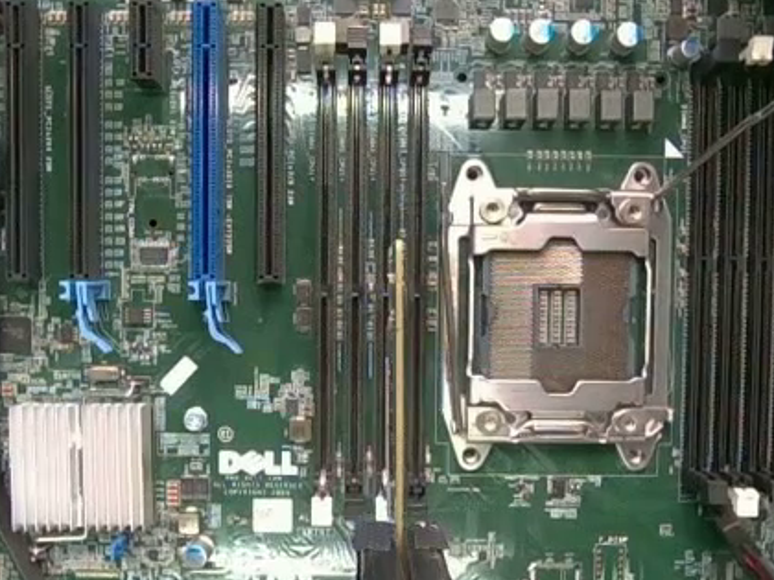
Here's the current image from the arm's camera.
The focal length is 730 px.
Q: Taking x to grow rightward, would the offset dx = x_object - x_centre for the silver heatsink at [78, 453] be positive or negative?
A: Negative
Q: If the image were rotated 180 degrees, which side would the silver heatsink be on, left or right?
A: Right
